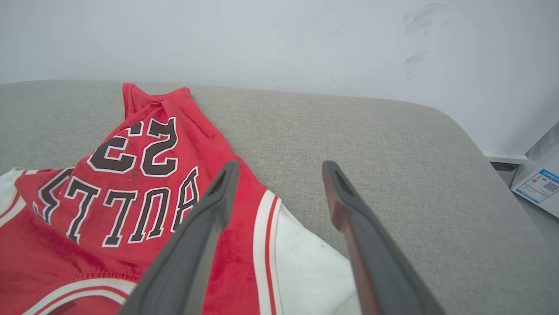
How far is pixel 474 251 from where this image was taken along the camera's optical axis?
208 millimetres

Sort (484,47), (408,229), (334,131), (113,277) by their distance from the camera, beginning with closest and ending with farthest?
1. (113,277)
2. (408,229)
3. (334,131)
4. (484,47)

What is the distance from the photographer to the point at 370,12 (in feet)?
1.56

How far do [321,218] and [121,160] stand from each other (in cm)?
23.0

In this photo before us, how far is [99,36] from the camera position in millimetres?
579

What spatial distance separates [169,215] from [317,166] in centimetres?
17.9

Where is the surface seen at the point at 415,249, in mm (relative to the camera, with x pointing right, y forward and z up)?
(135, 207, -94)

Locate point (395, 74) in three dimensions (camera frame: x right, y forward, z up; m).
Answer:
(0.310, 0.560, 0.216)

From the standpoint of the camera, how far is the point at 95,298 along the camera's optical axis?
167 millimetres

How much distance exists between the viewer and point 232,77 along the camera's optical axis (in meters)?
0.62

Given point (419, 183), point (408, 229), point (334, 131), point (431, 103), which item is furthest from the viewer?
point (431, 103)

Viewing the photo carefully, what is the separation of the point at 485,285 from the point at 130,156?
388 millimetres

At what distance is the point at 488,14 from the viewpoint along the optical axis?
44.2 centimetres

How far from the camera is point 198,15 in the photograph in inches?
20.51

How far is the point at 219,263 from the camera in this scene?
7.20 inches

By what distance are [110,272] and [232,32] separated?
0.55 meters

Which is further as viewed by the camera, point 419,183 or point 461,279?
point 419,183

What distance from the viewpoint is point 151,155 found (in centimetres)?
25.2

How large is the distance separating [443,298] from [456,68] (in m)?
0.58

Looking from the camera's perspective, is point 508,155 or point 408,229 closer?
point 408,229

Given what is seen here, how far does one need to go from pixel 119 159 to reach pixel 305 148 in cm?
22.7

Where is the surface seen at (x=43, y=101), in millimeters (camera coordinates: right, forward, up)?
(-466, 394, 106)

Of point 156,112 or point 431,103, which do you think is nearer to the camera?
point 156,112
